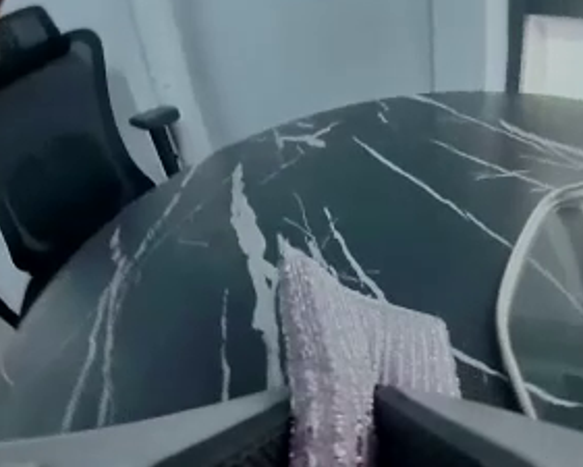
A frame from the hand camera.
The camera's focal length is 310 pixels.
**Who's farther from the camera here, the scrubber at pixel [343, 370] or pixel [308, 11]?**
pixel [308, 11]

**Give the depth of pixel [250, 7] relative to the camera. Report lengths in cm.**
around 66.2 centimetres

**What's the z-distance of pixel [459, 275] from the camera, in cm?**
around 15.3 centimetres

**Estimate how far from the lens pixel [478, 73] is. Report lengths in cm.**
around 42.2 centimetres

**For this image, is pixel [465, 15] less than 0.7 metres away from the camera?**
yes

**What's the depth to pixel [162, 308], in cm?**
around 19.8 centimetres

